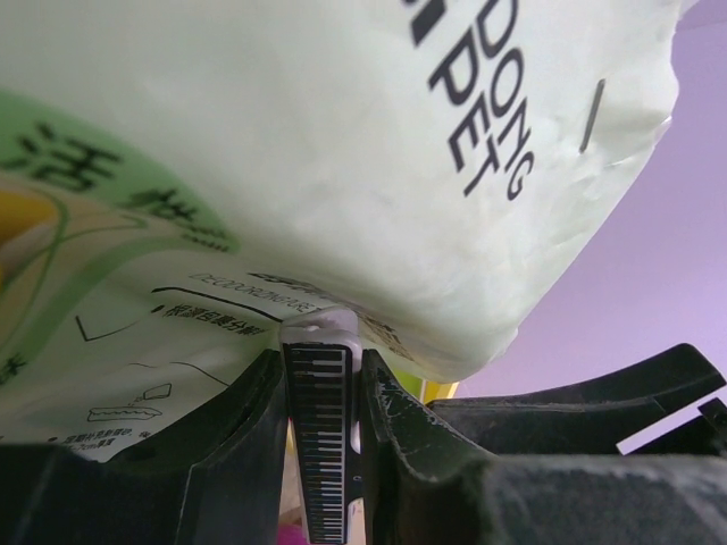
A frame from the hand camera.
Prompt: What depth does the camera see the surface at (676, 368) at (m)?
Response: 0.203 metres

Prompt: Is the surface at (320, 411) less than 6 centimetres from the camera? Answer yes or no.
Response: no

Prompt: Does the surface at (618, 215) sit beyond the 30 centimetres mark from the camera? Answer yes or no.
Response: yes

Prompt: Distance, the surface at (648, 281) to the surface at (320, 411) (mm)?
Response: 633 millimetres

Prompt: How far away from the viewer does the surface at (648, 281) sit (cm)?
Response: 64.1 centimetres

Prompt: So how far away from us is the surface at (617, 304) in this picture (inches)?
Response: 25.5 inches

